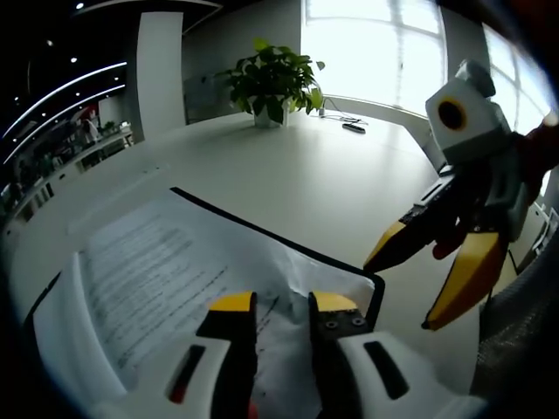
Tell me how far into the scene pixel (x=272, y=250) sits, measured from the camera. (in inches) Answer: 6.0 inches
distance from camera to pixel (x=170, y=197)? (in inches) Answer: 9.3 inches
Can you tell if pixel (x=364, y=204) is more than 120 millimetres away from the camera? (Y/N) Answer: Y
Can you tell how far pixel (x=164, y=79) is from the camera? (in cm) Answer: 170.0 centimetres
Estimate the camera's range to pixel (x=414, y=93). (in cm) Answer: 132.7 centimetres
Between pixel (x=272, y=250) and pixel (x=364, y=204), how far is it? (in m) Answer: 0.148 metres
